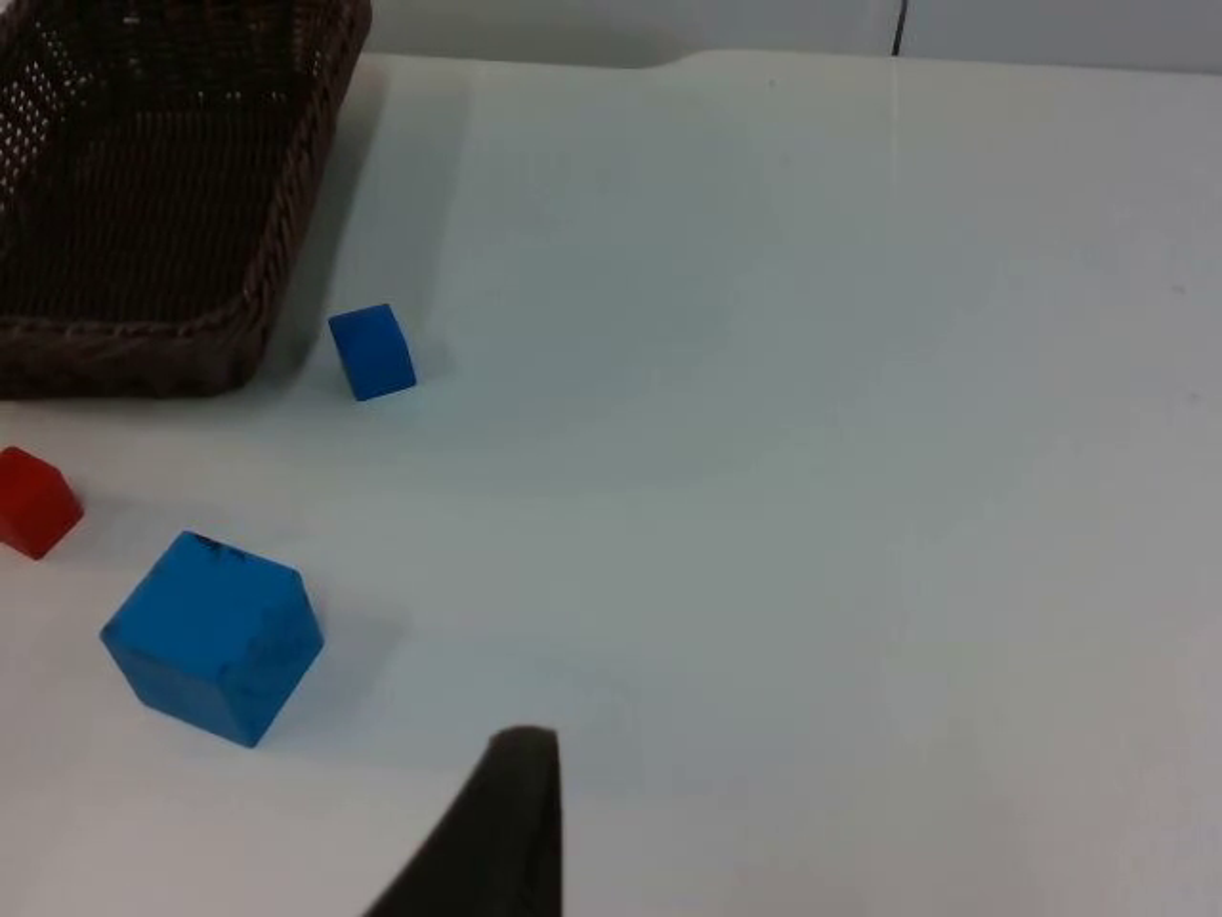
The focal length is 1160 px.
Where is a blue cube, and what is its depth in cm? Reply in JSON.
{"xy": [214, 639], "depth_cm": 39.5}
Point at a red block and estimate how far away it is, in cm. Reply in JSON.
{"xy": [41, 507], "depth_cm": 46.8}
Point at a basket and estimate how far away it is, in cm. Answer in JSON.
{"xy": [167, 125], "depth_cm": 66.8}
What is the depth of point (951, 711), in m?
0.429
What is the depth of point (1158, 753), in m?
0.417
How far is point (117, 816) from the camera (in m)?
0.406
